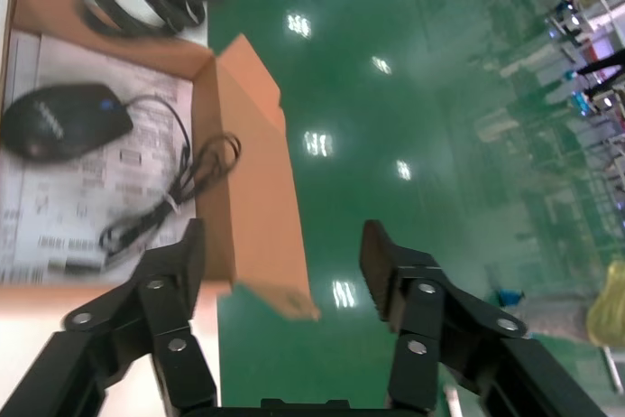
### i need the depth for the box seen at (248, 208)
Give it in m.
0.358 metres

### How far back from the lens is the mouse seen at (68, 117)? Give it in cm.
29.6 centimetres

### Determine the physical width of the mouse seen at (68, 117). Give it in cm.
5.6 centimetres

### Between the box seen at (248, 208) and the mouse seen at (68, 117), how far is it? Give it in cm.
16.2 centimetres

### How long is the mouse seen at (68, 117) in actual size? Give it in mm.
95 millimetres

